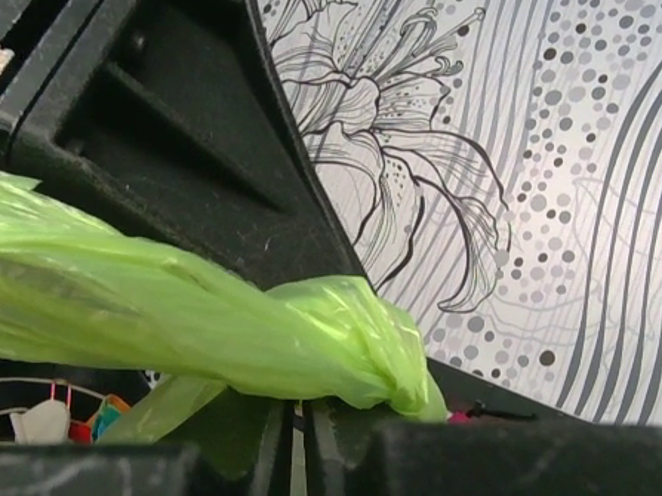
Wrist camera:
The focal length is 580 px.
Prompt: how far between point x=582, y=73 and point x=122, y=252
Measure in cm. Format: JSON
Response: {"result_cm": 68.9}

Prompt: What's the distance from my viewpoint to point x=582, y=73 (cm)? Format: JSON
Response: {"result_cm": 66.5}

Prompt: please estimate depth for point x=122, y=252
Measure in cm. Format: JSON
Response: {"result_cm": 8.3}

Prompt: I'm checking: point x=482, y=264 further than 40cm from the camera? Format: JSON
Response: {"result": true}

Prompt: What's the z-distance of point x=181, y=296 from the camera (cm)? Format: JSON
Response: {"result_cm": 8.5}

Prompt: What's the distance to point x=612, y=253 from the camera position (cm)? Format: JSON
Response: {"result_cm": 61.3}

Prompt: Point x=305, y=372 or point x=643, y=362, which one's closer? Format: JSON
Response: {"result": "point x=305, y=372"}

